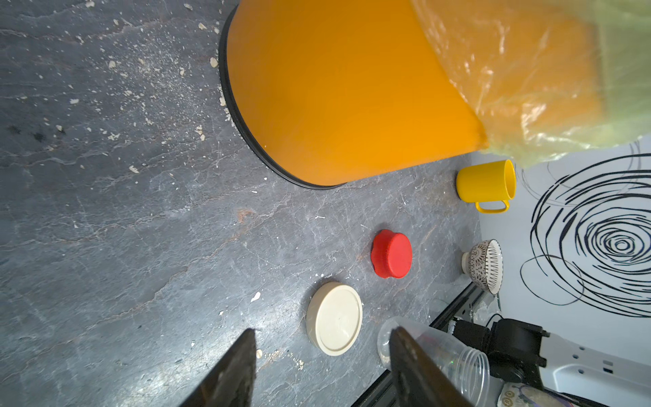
1. Aligning with the slimmer jar at pixel x=461, y=363. Lateral correction? Vertical correction, in centimetres?
17 cm to the right, 20 cm down.
2. Identify whether the beige lid at pixel x=335, y=319 is left or right of the gripper in the image.
Right.
3. how far in front of the tool tip is the beige lid at pixel x=335, y=319, along the approach
Report lengths in centimetres.
Approx. 13 cm.
